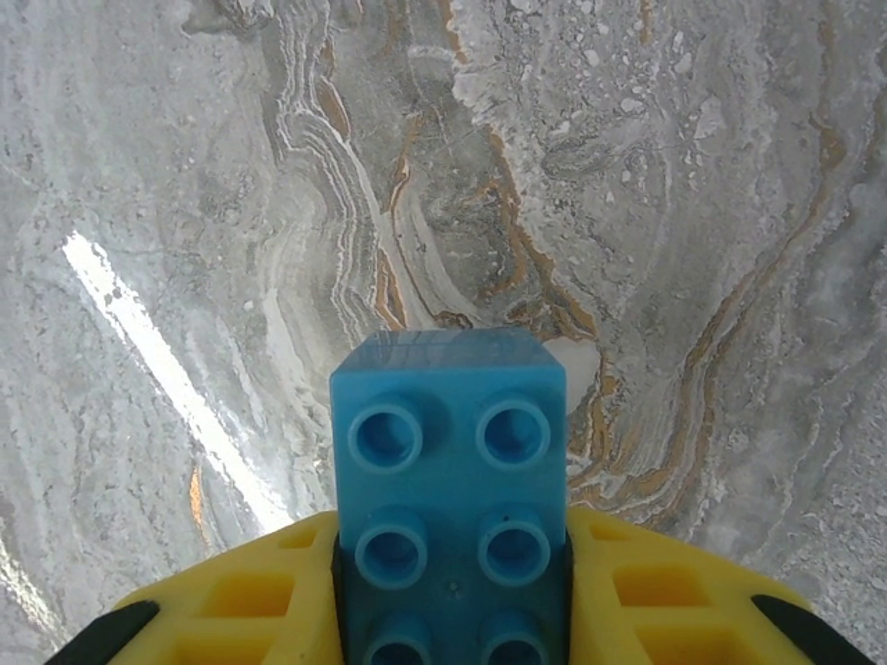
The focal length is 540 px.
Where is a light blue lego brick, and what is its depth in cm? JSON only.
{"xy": [451, 419], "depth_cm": 7.5}
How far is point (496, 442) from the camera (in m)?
0.076
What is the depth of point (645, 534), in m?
0.078
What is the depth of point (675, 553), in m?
0.073
